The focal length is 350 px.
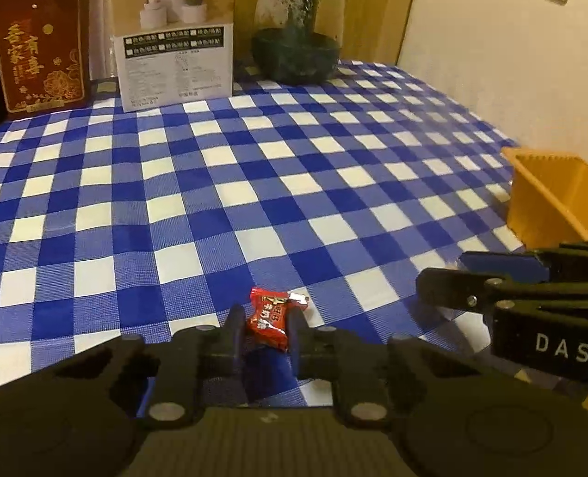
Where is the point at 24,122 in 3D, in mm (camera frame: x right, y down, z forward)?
(-311, -134, 294)

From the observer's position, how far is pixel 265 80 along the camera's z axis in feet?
1.435

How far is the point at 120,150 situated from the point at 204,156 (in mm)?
80

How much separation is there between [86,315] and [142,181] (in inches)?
4.97

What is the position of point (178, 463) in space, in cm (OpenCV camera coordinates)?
(-1.8, 3.7, 4.6)

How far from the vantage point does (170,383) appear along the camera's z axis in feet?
0.227

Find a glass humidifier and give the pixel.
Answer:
[298, 24]

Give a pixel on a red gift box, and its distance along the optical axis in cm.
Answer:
(41, 47), 25.8 cm

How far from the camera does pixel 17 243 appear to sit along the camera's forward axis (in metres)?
0.184

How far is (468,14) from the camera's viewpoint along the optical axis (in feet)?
1.448

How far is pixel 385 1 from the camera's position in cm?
51.0

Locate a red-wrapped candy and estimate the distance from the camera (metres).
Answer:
(272,315), 0.148 metres

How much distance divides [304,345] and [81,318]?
0.135 m

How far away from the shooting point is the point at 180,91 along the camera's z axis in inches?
13.73

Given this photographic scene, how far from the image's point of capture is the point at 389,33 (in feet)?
1.854

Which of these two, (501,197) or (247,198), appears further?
(501,197)

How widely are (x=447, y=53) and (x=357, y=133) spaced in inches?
13.37

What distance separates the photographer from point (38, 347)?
0.464ft

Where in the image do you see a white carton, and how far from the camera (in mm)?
(175, 29), 296 mm

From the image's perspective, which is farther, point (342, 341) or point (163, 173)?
point (163, 173)

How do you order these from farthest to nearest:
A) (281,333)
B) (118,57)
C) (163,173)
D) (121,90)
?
(121,90)
(118,57)
(163,173)
(281,333)
